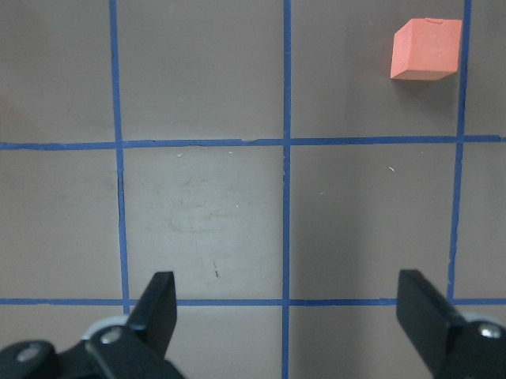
Prompt: Would the orange block remain out ahead of the end effector after it moves 15 centimetres forward? Answer in JSON.
Response: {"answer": true}

Prompt: Teleop check: in the wrist view, should I jog up or down to line up with the orange block, and how far? (in centimetres) Answer in JSON. Use signs: + is down.
Response: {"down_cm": -15.0}

Prompt: Estimate the left/right move needed to align the gripper with the orange block. (in centimetres) Answer in JSON. Count right as positive.
Response: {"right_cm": 18.2}

